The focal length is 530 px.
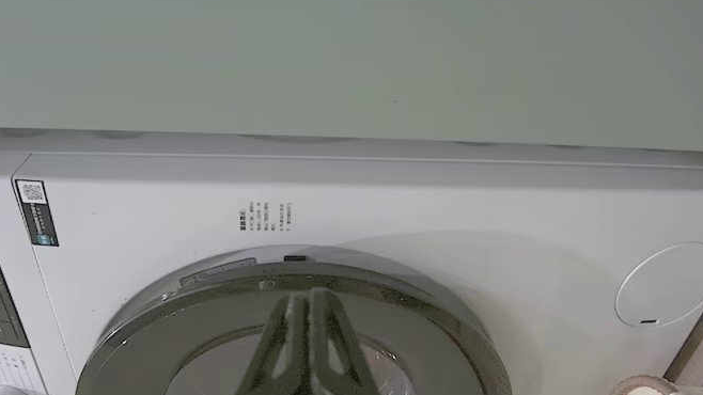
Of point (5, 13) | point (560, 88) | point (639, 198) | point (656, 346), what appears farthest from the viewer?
point (656, 346)

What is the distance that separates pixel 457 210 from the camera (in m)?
0.479

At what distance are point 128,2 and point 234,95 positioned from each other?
100 millimetres

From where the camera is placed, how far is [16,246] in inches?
18.01

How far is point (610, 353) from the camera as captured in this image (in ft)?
1.993

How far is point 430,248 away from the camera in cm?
49.5

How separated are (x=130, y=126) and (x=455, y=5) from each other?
0.268 m

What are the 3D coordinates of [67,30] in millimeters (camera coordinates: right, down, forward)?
(-209, -123, 368)

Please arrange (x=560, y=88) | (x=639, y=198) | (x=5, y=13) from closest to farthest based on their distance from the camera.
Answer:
(x=5, y=13)
(x=560, y=88)
(x=639, y=198)

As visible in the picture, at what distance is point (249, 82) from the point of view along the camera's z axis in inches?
15.88

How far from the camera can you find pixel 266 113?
16.41 inches

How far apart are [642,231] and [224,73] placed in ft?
1.372

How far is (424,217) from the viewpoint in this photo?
47.7 cm

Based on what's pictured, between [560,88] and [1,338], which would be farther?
[1,338]

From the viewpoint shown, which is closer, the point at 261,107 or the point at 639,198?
the point at 261,107

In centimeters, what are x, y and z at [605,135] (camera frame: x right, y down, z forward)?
(21.8, -5.2, 46.8)

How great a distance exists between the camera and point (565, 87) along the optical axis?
1.449 ft

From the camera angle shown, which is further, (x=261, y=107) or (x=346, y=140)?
(x=346, y=140)

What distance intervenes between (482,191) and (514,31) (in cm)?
13.6

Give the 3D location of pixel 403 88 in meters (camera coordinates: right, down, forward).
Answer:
(0.040, -0.086, 0.423)

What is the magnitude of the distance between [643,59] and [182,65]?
0.366m

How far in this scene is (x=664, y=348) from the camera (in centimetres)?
61.6

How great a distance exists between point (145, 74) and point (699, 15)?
43.2cm
